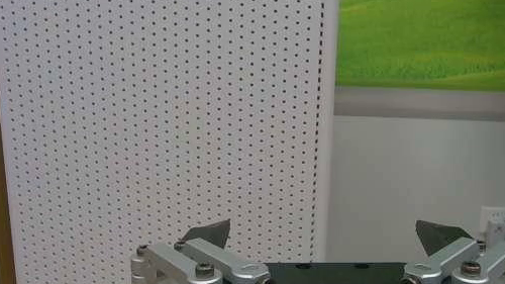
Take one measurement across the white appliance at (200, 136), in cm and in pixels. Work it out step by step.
Real span ≈ 54.2 cm
Opposite edges: (3, 136), (331, 136)
Apparent span = 331 - 3 = 328 px
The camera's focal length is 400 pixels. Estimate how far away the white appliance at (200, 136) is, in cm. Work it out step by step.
Distance from the camera = focal length × real span / apparent span = 400 × 54.2 / 328 = 66.1 cm
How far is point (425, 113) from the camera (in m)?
1.145
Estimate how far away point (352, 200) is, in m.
1.206
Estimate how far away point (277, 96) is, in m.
0.625
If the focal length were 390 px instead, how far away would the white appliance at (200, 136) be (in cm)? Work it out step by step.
Distance from the camera = focal length × real span / apparent span = 390 × 54.2 / 328 = 64.4 cm
